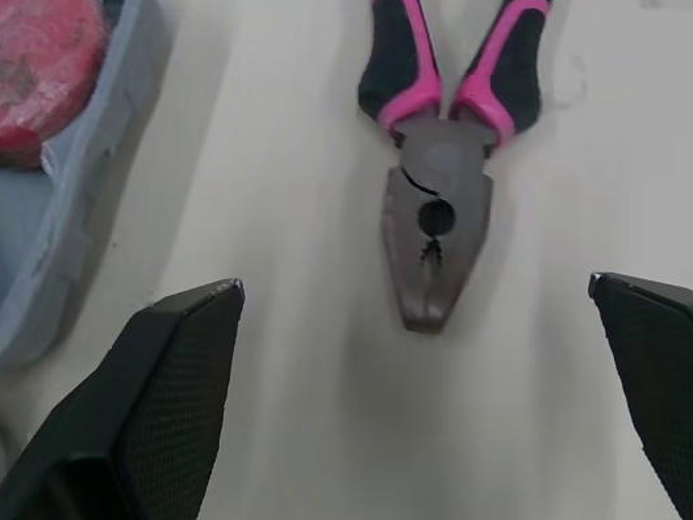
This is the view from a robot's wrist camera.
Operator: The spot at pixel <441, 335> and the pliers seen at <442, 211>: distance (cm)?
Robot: 3.2 centimetres
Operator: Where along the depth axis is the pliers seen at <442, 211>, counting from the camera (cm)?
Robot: 13.1 centimetres
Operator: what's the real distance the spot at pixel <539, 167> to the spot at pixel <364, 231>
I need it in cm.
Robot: 5.2 centimetres
